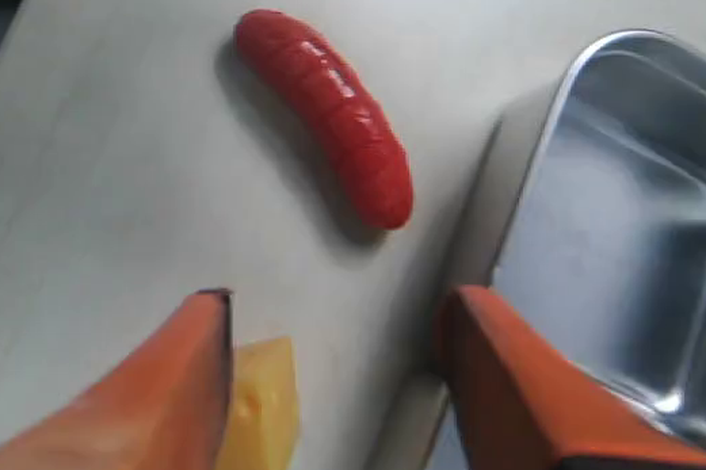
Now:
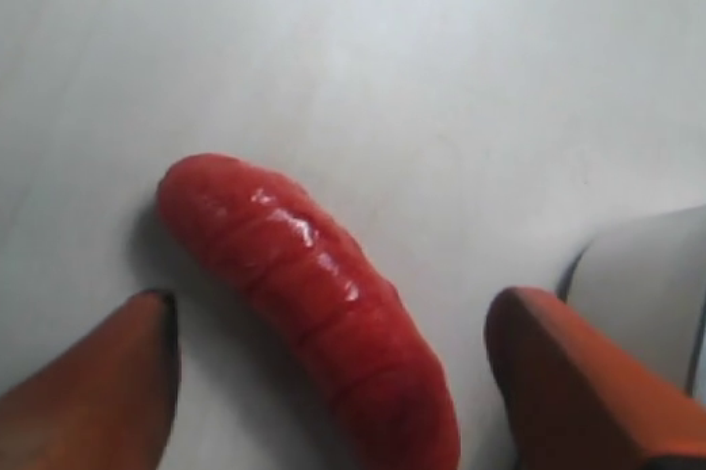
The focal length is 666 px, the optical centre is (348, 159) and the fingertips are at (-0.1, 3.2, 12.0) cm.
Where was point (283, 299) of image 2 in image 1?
[307, 96]
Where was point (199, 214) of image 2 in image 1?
[258, 42]
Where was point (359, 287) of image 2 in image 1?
[353, 91]
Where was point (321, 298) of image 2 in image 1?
[330, 96]
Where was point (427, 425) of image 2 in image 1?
[394, 179]
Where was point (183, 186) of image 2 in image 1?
[249, 25]
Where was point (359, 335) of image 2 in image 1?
[353, 118]
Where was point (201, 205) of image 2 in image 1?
[259, 36]
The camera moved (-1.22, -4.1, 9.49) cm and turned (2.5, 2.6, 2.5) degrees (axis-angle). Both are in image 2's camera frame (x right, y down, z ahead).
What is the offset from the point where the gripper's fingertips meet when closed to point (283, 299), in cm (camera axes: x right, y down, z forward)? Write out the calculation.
Match in image 1: (307, 96)
Lens distortion: small
Corrected for the turn = (307, 96) rotated by (-2.5, -2.6, -2.5) degrees = (275, 128)
Shift in y = 128 - 299 = -171 px
Pixels from centre = 128 - 159 = -31 px
Depth = (focal length · move down - pixels from centre · move ahead) / shift = (666 · (-4.1) - (-31) · 9.49) / (-171) = (-2730.6 - (-294.19)) / (-171) = -2436.41 / (-171) = 14.2 cm
Right of the camera = (x - centre x) · depth / focal length = (283 - 348) · 14.2 / 666 = -1.4 cm
Down from the camera = (y - centre y) · depth / focal length = (299 - 159) · 14.2 / 666 = 3.0 cm
Offset = (right, down, depth) - fingertips = (-1.4, 3.0, 14.2) - (-0.1, 3.2, 12.0) = (-1.3, -0.2, 2.2) cm
Would the fingertips close on that exact spot? no
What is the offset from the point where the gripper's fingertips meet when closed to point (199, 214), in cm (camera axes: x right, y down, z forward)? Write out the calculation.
Match in image 1: (258, 42)
Lens distortion: small
Corrected for the turn = (258, 42) rotated by (-2.5, -2.6, -2.5) degrees = (223, 76)
Shift in y = 76 - 214 = -138 px
Pixels from centre = 76 - 159 = -83 px
Depth = (focal length · move down - pixels from centre · move ahead) / shift = (666 · (-4.1) - (-83) · 9.49) / (-138) = (-2730.6 - (-787.67)) / (-138) = -1942.93 / (-138) = 14.1 cm
Right of the camera = (x - centre x) · depth / focal length = (199 - 348) · 14.1 / 666 = -3.2 cm
Down from the camera = (y - centre y) · depth / focal length = (214 - 159) · 14.1 / 666 = 1.2 cm
Offset = (right, down, depth) - fingertips = (-3.2, 1.2, 14.1) - (-0.1, 3.2, 12.0) = (-3.1, -2.0, 2.1) cm
Would the fingertips close on that exact spot? no
